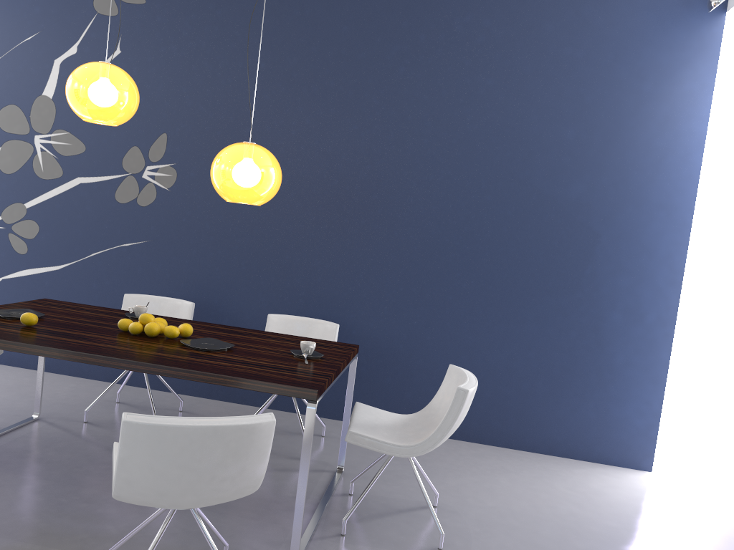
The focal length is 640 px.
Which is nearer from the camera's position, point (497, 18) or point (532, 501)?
point (532, 501)

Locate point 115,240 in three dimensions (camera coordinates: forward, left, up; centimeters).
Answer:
(499, 198, 27)

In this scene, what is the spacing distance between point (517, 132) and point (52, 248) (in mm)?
3703

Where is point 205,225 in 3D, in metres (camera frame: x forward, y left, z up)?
(4.88, 1.24, 0.38)

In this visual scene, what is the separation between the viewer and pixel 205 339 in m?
3.33

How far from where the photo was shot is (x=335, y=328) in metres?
4.33

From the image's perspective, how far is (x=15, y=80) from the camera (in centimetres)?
503

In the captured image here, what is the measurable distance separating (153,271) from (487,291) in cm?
257

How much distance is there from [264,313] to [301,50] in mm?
1980

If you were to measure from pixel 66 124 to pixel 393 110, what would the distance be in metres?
2.58

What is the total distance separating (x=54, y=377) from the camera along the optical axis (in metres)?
5.04

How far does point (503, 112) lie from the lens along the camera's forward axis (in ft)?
14.8

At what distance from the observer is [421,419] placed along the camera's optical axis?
11.2ft

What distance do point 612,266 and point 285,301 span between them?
238cm

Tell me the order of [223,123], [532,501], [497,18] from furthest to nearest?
[223,123] → [497,18] → [532,501]

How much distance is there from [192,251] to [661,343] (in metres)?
3.50

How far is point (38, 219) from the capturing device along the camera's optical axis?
5.07m

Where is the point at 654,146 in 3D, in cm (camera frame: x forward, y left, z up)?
(438, -198, 89)

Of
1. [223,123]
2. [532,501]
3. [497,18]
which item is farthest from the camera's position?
[223,123]

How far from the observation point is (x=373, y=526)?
319cm

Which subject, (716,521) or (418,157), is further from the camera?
(418,157)

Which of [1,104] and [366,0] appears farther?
[1,104]

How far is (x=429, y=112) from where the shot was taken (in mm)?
4584
